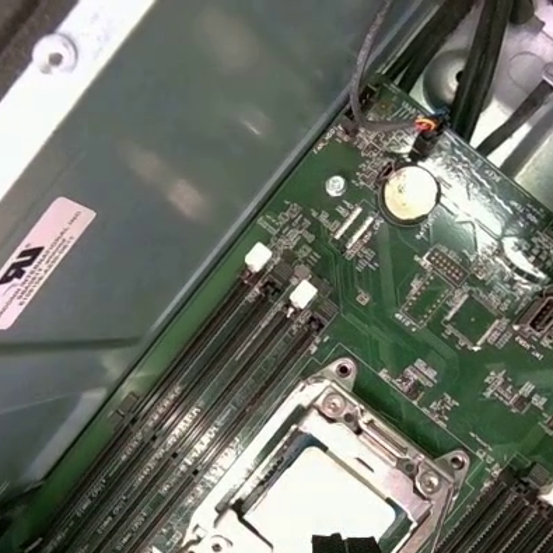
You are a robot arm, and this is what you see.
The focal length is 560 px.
<question>Any idea how wide the round coin battery located at (409, 193) is? Tell me briefly.</question>
<answer>Somewhere near 20 mm.</answer>
<question>Find the depth of the green board located at (494, 352). Tell me briefly.</question>
<answer>210 mm.</answer>
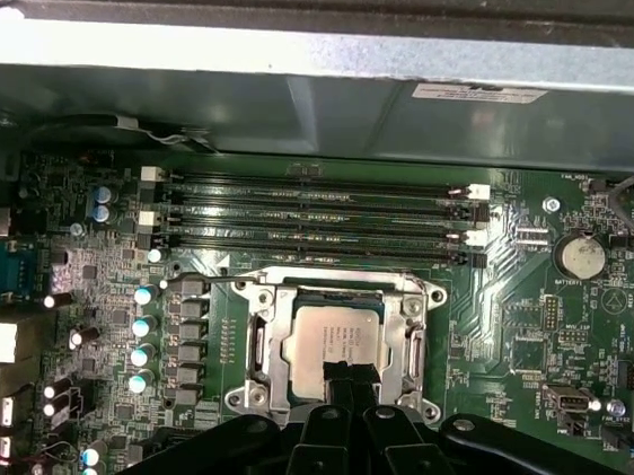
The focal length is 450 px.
<question>Any idea how wide the coin battery located at (580, 258) is? Tell me briefly.</question>
<answer>Somewhere near 23 mm.</answer>
<question>Find the depth of the cpu cover located at (256, 340). Tell me briefly.</question>
<answer>210 mm.</answer>
